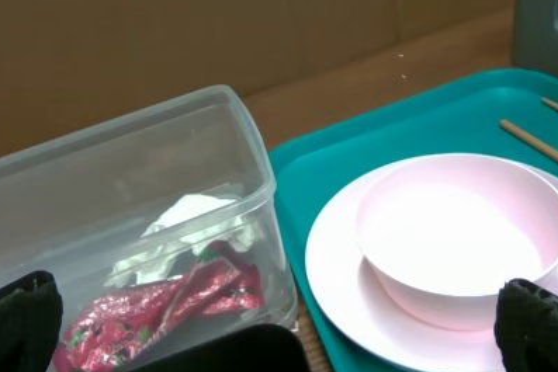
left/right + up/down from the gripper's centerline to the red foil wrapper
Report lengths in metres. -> Jog 0.097 m to the left and 0.161 m down.
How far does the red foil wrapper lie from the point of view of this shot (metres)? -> Around 0.291 m.
